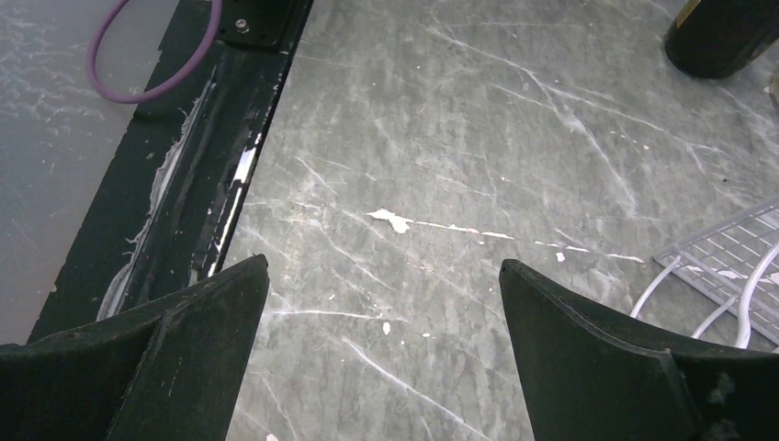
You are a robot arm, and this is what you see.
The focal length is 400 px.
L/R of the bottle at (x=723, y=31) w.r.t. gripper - right
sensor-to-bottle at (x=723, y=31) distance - 0.317 m
